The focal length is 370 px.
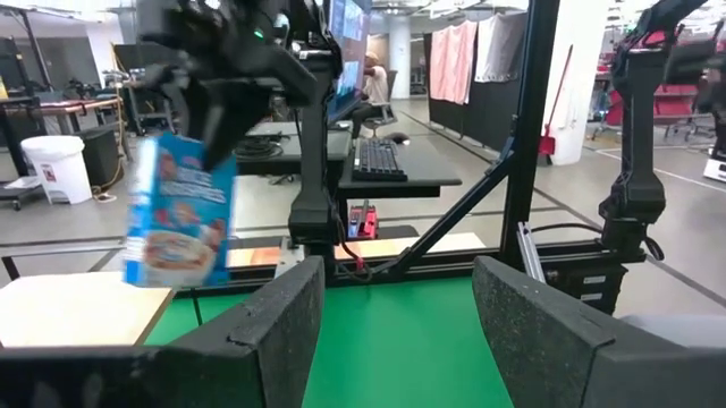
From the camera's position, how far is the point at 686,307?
1.957 metres

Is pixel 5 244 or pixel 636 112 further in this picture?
pixel 5 244

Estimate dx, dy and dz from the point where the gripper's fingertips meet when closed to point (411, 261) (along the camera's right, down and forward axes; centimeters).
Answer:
(7.1, 7.8, 55.4)

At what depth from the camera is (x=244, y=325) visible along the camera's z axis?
0.064 meters

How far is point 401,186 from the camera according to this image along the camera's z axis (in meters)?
1.036

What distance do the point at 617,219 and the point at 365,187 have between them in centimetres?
58.8

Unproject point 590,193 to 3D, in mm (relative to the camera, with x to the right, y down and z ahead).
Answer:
(2151, -136, 3500)

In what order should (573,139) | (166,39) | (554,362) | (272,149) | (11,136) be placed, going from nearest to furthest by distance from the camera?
1. (554,362)
2. (166,39)
3. (272,149)
4. (11,136)
5. (573,139)

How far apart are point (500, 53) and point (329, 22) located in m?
4.069

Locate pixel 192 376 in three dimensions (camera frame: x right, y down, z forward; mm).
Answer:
(-20, 19, 41)

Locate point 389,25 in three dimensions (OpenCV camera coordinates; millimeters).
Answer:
(296, -2303, 4627)

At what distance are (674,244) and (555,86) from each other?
6.829ft

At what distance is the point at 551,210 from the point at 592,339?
11.440 feet

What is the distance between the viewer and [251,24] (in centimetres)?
33.8

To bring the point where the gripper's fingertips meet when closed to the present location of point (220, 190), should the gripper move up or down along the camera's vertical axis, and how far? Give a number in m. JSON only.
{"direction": "up", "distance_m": 0.034}

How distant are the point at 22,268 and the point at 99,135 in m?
1.684

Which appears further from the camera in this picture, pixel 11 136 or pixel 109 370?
pixel 11 136

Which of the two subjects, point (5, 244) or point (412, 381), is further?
point (5, 244)

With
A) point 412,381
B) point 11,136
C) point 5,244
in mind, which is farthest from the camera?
point 11,136

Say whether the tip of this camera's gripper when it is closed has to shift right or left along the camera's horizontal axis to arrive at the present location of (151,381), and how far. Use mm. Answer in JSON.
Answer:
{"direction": "left", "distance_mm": 31}

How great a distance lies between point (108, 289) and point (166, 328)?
18.2 cm

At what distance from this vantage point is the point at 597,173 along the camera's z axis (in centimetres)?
401.9

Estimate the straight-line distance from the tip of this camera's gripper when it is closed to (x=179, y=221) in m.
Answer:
0.257

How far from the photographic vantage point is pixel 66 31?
4.072 metres

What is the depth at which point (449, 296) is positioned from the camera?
62.9 cm

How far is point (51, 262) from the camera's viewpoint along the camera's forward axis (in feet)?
7.701

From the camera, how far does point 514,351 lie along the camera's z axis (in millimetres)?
82
